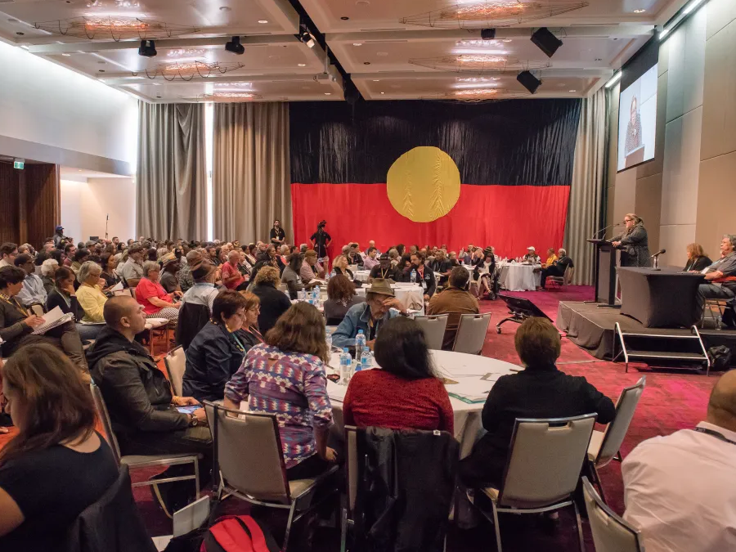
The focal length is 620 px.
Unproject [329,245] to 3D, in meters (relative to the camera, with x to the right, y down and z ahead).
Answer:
(-1.19, -0.92, 18.68)

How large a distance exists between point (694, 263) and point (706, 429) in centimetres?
781

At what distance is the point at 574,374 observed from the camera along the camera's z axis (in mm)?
6875

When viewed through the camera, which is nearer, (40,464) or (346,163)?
(40,464)

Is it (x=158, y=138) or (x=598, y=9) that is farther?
(x=158, y=138)

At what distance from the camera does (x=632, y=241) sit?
8931mm

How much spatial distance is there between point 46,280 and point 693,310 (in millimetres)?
7352

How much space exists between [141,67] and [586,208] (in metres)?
12.0

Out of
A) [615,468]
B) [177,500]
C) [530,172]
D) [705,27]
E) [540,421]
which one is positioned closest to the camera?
[540,421]

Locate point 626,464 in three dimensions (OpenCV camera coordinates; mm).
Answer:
(762, 557, 1867)

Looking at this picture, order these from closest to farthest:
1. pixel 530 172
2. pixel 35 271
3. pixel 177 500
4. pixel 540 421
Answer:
pixel 540 421 → pixel 177 500 → pixel 35 271 → pixel 530 172

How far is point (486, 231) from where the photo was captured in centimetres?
1805

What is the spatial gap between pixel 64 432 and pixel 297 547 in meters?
1.54

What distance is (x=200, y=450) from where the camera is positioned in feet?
9.98

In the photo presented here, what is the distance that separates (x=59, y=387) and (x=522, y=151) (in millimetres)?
17215

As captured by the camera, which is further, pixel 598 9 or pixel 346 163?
pixel 346 163

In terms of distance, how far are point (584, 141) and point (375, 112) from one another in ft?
19.3

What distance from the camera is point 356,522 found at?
2.40 meters

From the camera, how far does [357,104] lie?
18.0 m

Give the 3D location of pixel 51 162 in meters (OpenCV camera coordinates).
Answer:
(-7.47, -2.68, 14.18)

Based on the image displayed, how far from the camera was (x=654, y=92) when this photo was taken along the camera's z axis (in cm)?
1194

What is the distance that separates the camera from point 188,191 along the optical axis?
18592 mm

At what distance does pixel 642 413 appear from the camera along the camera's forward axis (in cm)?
543
